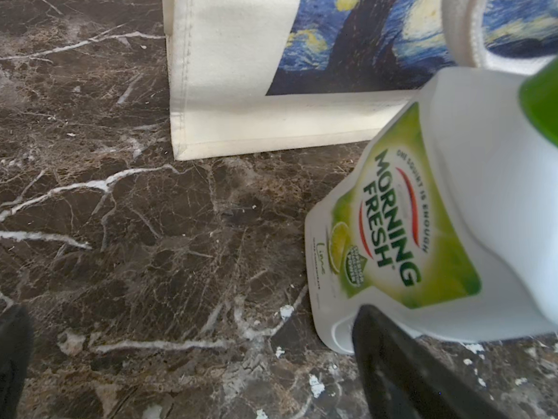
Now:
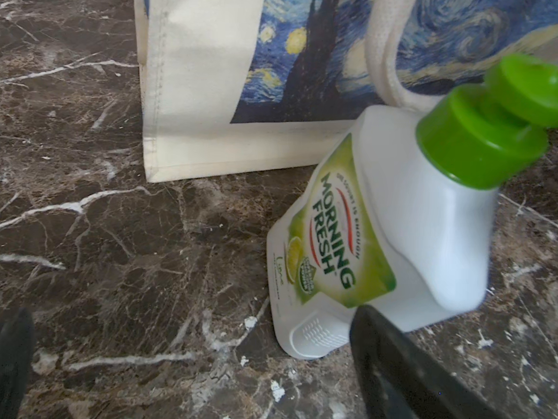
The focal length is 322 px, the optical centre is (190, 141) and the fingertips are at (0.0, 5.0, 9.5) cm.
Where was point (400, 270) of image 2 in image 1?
[487, 270]
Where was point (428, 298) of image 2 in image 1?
[529, 308]
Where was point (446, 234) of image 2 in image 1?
out of view
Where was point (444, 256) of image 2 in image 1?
[557, 257]
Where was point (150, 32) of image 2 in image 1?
out of view
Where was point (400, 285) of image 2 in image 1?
[487, 289]
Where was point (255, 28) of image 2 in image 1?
out of view
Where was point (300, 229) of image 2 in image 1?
[346, 214]
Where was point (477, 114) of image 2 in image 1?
out of view
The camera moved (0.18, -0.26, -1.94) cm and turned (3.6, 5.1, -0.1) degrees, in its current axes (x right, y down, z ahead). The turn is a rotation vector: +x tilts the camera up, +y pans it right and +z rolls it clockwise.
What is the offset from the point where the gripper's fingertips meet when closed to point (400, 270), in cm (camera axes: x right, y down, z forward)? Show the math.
Same point in image 1: (487, 270)
Lens distortion: small
Without the rotation = (487, 270) rotated by (-3.6, -5.1, 0.1) degrees = (444, 284)
Disparity in x = 444 - 400 = 44 px
Pixels from centre = 444 - 190 = 254 px
Depth = (focal length × move right - pixels from centre × move ahead) / disparity = (322 × 0.18 - 254 × (-1.94)) / 44 = (57.96 - (-492.76)) / 44 = 550.72 / 44 = 12.5 cm
Right of the camera ≈ 8.1 cm
Down from the camera ≈ 4.7 cm
Offset = (right, down, depth) - fingertips = (8.1, 4.7, 12.5) - (0.0, 5.0, 9.5) = (8.1, -0.3, 3.0) cm
Between the fingers? no
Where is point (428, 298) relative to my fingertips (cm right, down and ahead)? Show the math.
Same point in image 1: (529, 308)
Lens distortion: small
Without the rotation = (529, 308) rotated by (-3.6, -5.1, 0.1) degrees = (483, 320)
Disparity in x = 483 - 428 = 55 px
Pixels from centre = 483 - 190 = 293 px
Depth = (focal length × move right - pixels from centre × move ahead) / disparity = (322 × 0.18 - 293 × (-1.94)) / 55 = (57.96 - (-568.42)) / 55 = 626.38 / 55 = 11.4 cm
Right of the camera ≈ 8.4 cm
Down from the camera ≈ 5.2 cm
Offset = (right, down, depth) - fingertips = (8.4, 5.2, 11.4) - (0.0, 5.0, 9.5) = (8.4, 0.2, 1.9) cm
Between the fingers? no
